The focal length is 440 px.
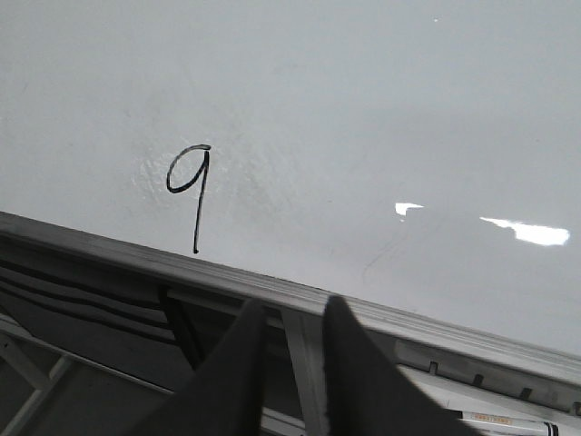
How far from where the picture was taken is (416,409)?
0.068 m

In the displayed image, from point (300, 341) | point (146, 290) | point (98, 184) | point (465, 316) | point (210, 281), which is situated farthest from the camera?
point (146, 290)

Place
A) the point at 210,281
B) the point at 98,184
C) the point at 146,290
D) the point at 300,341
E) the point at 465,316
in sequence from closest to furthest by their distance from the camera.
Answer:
the point at 465,316
the point at 210,281
the point at 98,184
the point at 300,341
the point at 146,290

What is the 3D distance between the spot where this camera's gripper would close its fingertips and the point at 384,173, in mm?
220

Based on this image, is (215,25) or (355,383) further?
(215,25)

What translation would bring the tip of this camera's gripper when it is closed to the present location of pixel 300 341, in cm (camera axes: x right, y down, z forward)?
(0.6, 10.8, 35.1)

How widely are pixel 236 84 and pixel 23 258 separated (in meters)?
0.407

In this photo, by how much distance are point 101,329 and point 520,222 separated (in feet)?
1.894

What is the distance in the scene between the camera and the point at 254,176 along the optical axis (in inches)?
14.07

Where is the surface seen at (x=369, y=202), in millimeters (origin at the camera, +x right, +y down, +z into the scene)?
(55, -5, 325)

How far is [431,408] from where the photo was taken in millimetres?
69

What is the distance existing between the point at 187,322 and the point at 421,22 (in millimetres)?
428

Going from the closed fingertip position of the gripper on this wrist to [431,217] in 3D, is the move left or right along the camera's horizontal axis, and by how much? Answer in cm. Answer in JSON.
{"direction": "right", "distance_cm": 9.5}

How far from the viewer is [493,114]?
0.292 meters

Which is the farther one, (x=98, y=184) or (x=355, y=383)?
(x=98, y=184)

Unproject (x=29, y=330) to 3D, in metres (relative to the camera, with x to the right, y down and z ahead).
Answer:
(-0.462, 0.212, 0.783)

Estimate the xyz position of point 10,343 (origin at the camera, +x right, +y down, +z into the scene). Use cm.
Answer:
(-64.2, 30.6, 101.3)

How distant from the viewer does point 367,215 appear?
0.326 metres

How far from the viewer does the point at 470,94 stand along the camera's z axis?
0.296 meters

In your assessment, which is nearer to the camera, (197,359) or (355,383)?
(355,383)

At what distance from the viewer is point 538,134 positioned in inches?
11.18

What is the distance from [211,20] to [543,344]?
1.101 feet

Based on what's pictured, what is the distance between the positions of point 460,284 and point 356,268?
2.87 inches

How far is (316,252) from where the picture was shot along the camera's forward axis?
0.343m

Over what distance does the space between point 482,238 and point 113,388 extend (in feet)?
3.924

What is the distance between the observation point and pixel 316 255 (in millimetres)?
343

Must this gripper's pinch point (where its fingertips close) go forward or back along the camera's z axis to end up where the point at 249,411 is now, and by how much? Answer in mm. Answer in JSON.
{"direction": "back", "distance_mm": 41}
